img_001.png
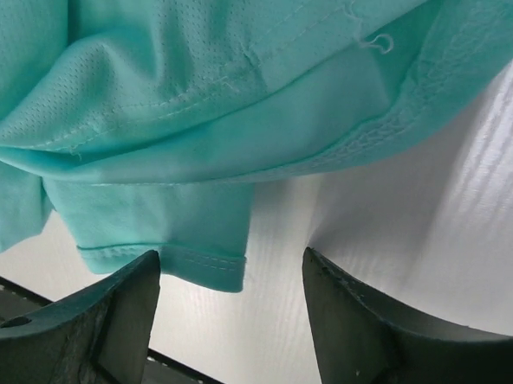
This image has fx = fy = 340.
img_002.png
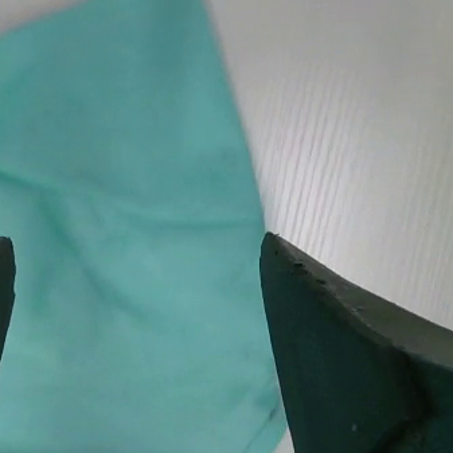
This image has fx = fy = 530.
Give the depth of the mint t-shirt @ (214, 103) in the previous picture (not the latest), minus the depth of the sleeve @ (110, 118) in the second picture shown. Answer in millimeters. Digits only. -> -185
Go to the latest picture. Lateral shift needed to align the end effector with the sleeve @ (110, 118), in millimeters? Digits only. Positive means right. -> -18
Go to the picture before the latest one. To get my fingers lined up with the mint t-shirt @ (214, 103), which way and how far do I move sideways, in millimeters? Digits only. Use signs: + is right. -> -4
